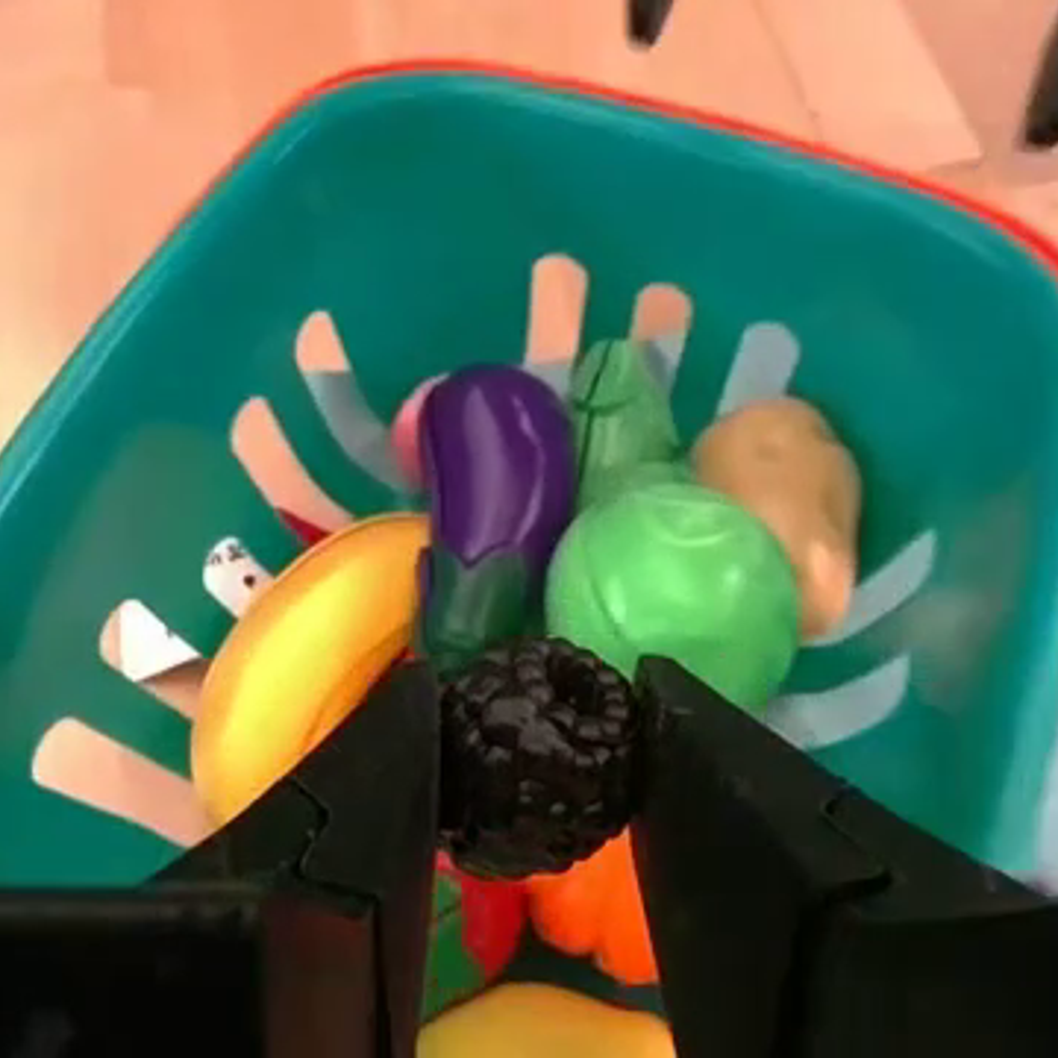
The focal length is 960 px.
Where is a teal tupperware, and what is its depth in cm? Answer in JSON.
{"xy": [433, 174], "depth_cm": 20.7}
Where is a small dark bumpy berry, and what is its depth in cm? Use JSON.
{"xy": [539, 709], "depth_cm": 9.4}
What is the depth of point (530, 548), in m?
0.206
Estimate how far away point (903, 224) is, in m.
0.179
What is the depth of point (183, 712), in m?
0.216
